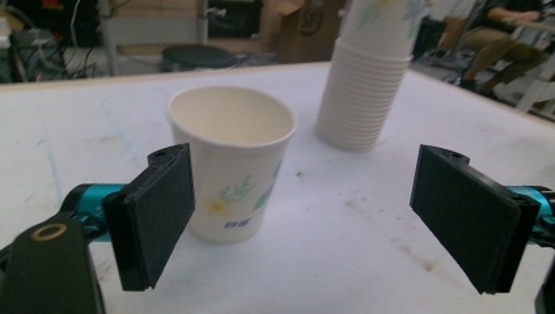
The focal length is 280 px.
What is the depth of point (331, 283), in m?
0.166
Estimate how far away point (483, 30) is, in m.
2.532
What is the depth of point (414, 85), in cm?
56.5
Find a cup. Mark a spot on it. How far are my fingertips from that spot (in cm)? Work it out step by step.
Where the fingertips would meet: at (303, 172), depth ≈ 11.2 cm
Cup: at (231, 172), depth ≈ 14.3 cm
Ahead = object depth - fingertip depth = 14.3 - 11.2 = 3.1 cm
Right of the fingertips ≈ -3.4 cm
Down from the fingertips ≈ 0.2 cm
Total distance = sqrt(ahead^2 + right^2 + down^2) = sqrt(3.1^2 + (-3.4)^2 + 0.2^2) = 4.6 cm
